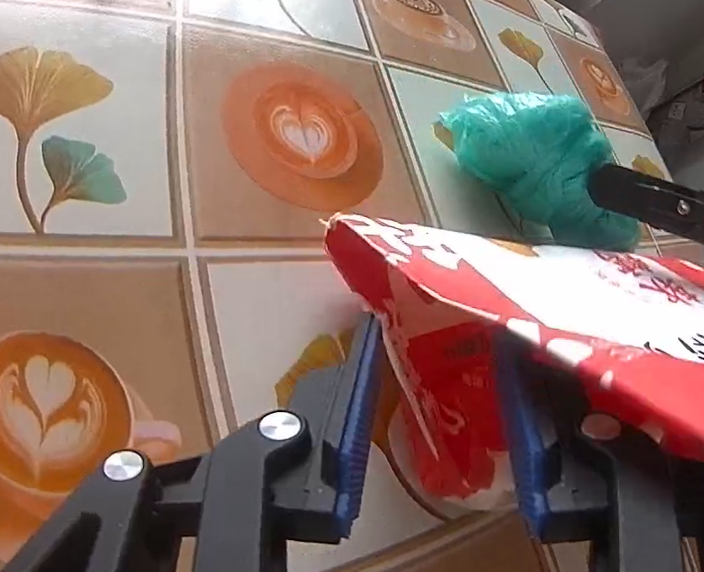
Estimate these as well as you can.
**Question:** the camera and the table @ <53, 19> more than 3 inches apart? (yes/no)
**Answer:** Yes

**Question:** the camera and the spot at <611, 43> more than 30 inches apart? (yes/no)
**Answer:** Yes

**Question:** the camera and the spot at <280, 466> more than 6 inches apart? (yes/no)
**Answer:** No

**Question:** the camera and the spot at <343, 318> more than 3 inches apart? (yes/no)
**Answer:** Yes

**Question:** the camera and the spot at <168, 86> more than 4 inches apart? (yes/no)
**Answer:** Yes

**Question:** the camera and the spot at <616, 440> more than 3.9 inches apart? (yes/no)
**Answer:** No

